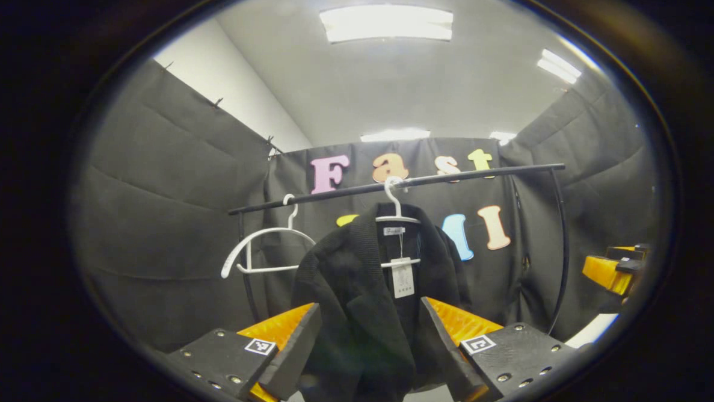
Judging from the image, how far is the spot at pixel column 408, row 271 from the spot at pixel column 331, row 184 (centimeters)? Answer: 101.0 cm.
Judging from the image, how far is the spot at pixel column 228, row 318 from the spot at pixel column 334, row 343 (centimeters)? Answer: 89.1 cm.
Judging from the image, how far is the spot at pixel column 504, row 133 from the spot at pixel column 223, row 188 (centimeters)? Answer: 383.5 cm.
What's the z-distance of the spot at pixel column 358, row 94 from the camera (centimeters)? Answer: 219.6 cm.
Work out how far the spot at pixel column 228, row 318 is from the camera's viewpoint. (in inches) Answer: 25.9 in.
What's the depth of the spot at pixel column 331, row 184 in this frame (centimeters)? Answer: 130.3 cm.
